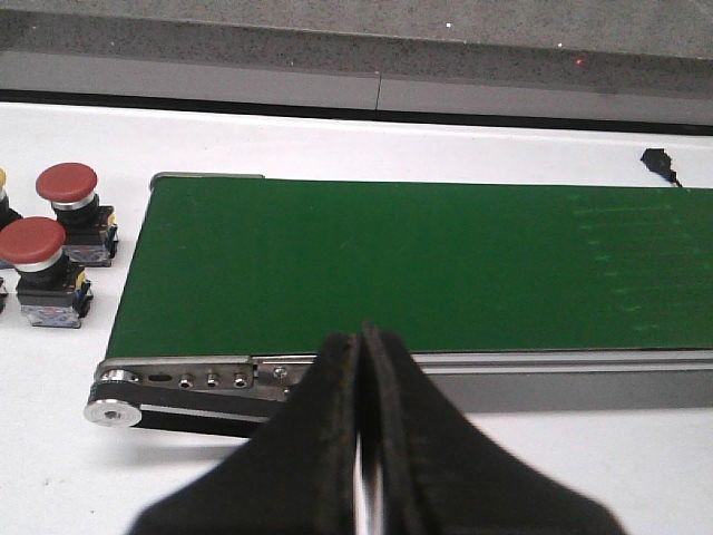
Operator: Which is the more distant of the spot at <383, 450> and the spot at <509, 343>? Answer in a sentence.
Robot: The spot at <509, 343> is the farther one.
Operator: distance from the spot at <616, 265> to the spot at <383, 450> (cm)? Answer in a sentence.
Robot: That's roughly 33.5 cm.
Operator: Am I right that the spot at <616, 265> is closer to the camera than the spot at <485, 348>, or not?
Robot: Nope.
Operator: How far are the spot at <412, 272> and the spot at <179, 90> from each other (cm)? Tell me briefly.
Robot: Close to 34.6 cm.
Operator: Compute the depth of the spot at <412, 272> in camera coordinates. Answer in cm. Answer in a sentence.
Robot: It's about 35.1 cm away.
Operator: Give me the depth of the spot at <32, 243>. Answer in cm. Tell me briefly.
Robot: Roughly 33.0 cm from the viewpoint.
